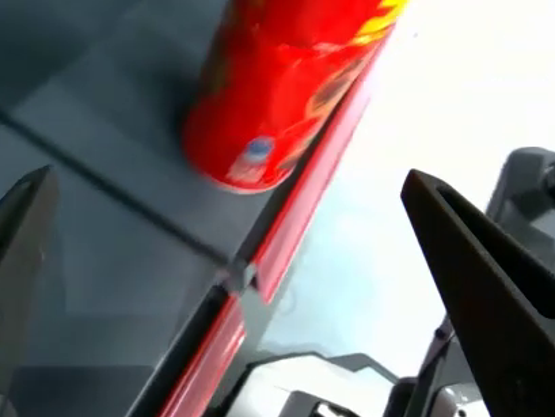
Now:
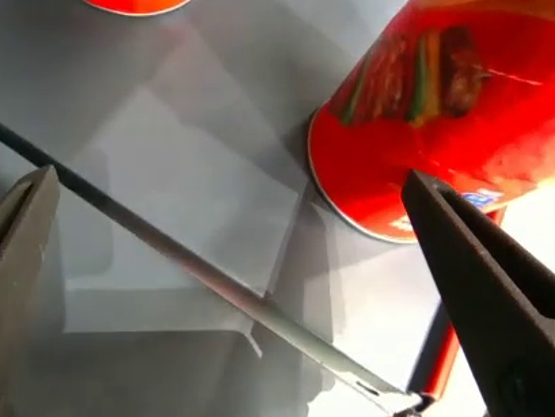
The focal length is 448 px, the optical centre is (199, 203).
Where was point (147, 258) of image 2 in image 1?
[68, 180]
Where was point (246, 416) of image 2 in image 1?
[128, 274]
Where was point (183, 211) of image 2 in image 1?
[95, 152]
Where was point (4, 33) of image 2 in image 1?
out of view
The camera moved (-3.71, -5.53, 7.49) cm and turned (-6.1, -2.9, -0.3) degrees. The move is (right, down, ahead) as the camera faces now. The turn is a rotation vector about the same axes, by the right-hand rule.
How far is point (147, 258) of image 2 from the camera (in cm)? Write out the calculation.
Same point in image 1: (68, 180)
Lens distortion: small
Corrected for the turn = (68, 180) rotated by (6.1, 2.9, 0.3) degrees = (91, 132)
Parallax in y = 132 - 258 = -126 px
Pixels from centre = 132 - 203 = -71 px
Depth = (focal length * move down - pixels from centre * move ahead) / parallax = (448 * (-5.53) - (-71) * 7.49) / (-126) = (-2477.44 - (-531.79)) / (-126) = -1945.65 / (-126) = 15.4 cm
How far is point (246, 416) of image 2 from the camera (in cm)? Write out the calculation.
Same point in image 1: (128, 274)
Lens distortion: small
Corrected for the turn = (128, 274) rotated by (6.1, 2.9, 0.3) degrees = (152, 225)
Parallax in y = 225 - 416 = -191 px
Pixels from centre = 225 - 203 = 22 px
Depth = (focal length * move down - pixels from centre * move ahead) / parallax = (448 * (-5.53) - 22 * 7.49) / (-191) = (-2477.44 - 164.78) / (-191) = -2642.22 / (-191) = 13.8 cm
